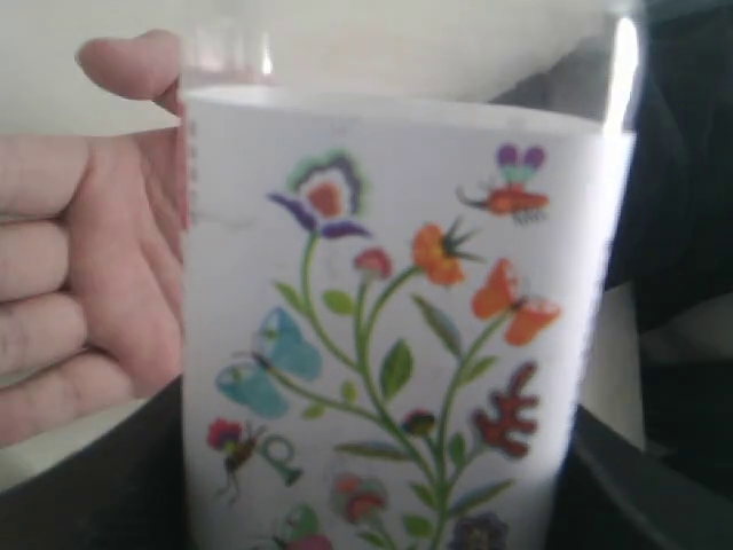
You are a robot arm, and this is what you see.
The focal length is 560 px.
Q1. Of point column 545, row 526 and point column 674, row 399, which lies nearer to the camera? Return JSON.
A1. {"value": "point column 545, row 526"}

Q2. Is point column 116, row 55 nearer the camera than point column 314, row 426, or is it the reverse? Return JSON.
A2. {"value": "point column 314, row 426"}

Q3. is point column 685, row 462 behind point column 428, row 358 depth-wise
Return JSON.
A3. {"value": true}

Q4. Would you say point column 420, row 427 sits under 3 cm away from the camera? Return JSON.
A4. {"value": false}

